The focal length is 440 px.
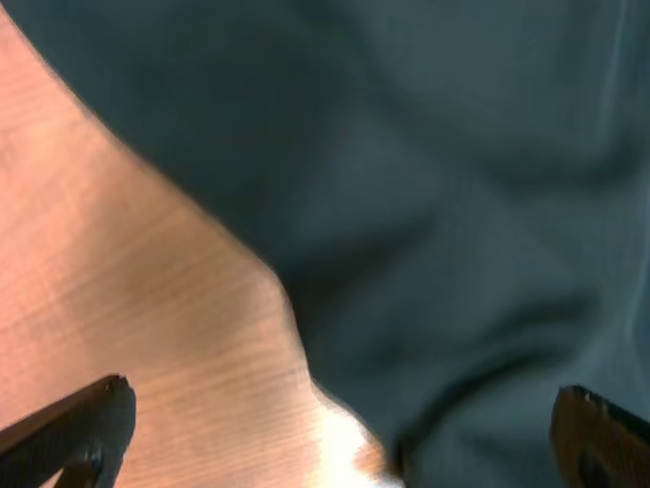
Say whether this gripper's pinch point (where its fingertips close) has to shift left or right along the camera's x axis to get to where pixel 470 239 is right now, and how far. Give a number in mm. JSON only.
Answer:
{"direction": "right", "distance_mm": 67}

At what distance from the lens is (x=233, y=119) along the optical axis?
19.2cm

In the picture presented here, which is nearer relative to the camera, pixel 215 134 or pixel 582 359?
pixel 215 134

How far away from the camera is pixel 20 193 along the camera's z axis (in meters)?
0.194

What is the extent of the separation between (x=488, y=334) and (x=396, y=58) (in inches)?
5.57

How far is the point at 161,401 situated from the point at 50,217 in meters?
0.101

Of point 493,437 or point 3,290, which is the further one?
point 493,437

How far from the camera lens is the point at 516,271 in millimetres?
216

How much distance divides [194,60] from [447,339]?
6.91 inches

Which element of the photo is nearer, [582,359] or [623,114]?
[623,114]

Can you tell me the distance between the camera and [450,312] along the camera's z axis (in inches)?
8.61

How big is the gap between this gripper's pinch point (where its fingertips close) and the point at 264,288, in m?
0.120

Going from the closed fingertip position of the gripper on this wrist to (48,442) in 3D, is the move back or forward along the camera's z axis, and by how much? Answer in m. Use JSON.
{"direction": "back", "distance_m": 0.024}

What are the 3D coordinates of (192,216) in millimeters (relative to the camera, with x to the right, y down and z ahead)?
(-59, -12, 200)

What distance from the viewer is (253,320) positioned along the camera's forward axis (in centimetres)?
21.3

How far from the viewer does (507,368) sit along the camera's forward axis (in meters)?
0.228

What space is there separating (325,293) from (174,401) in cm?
9.3

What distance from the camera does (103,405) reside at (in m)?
0.086

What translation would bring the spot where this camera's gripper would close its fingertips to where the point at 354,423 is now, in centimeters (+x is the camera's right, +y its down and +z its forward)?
(1.2, 6.0, 13.5)

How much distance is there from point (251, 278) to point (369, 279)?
5.6cm

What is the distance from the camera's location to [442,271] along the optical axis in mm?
214

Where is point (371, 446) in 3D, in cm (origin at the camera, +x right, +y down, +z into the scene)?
(2.5, 10.9, 23.4)

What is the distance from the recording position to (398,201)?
0.671 ft

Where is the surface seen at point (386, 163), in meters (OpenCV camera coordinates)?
(0.028, -0.037, 0.200)

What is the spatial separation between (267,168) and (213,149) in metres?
0.025
